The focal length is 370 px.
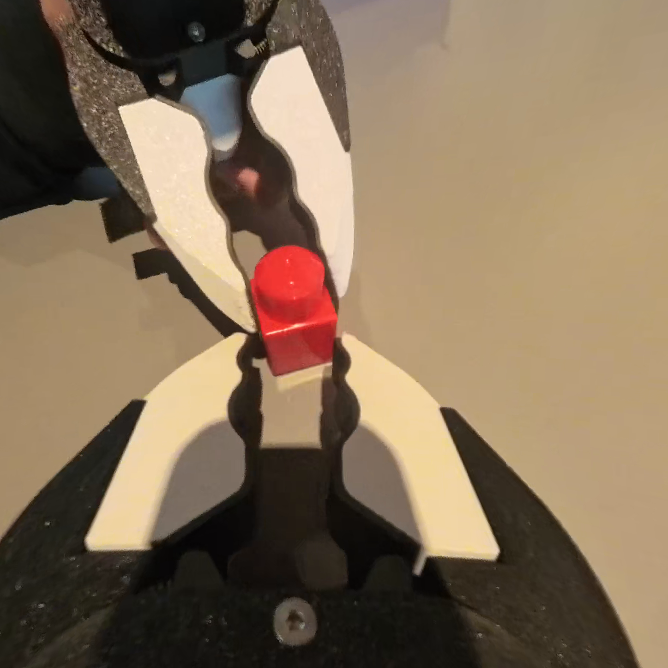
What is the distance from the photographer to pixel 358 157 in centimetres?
26.3

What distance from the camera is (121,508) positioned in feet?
0.20

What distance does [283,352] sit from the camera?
0.505ft

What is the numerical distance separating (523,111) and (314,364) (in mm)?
234

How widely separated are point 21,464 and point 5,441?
0.056 ft

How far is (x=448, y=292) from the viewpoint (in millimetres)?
206

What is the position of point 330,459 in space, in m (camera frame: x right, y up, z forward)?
(-0.003, -0.056, 0.162)

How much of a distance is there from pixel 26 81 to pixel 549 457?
1.063 ft

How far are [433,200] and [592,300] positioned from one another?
0.10 metres

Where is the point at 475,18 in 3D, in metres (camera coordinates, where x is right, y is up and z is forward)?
(0.111, 0.255, 0.342)

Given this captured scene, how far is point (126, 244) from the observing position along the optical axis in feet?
0.75

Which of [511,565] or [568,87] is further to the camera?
[568,87]

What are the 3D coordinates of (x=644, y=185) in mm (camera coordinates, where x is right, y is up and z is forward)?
(172, 81, 239)

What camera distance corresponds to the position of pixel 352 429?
9.6 cm

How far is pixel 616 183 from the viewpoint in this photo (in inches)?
9.49

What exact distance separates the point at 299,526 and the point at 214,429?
0.09 m

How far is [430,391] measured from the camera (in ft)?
0.58

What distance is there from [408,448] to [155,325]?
16.8cm

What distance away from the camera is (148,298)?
208 millimetres
